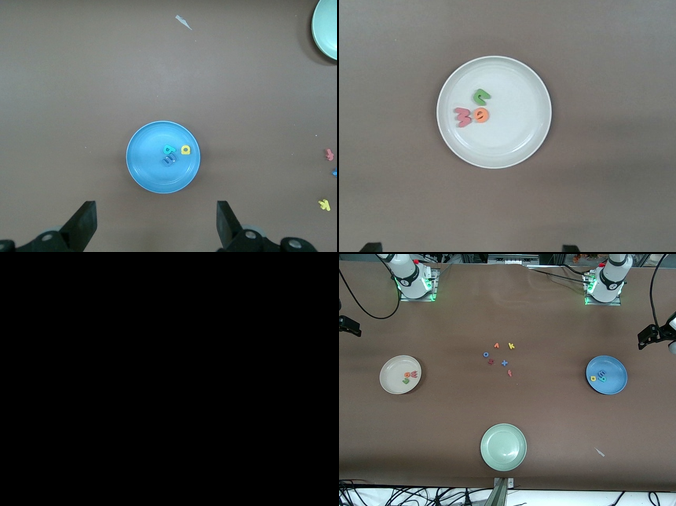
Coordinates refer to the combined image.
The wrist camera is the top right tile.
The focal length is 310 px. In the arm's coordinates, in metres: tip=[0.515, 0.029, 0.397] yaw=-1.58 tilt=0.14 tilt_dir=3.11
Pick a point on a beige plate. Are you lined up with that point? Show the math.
Beige plate: pixel (516, 128)
Going straight down, the gripper lands at: (487, 118)
Gap right in the image ≈ 0.053 m
Gap up in the image ≈ -0.020 m
Image right, in the arm's axes = (cos(yaw), sin(yaw)) = (cos(-1.58), sin(-1.58)) = (-0.009, -1.000)
Image up, in the arm's axes = (-sin(yaw), cos(yaw)) = (1.000, -0.009)
Move = gap right * image right + gap up * image up = 0.053 * (-0.009, -1.000) + (-0.020) * (1.000, -0.009) = (-0.020, -0.053) m
Target = tip + move = (0.515, 0.029) + (-0.020, -0.053) = (0.495, -0.024) m
Length of the move = sqrt((-0.020)^2 + (-0.053)^2) = 0.057 m
Lined up (within 0.02 m)? 0.057 >= 0.02, so no
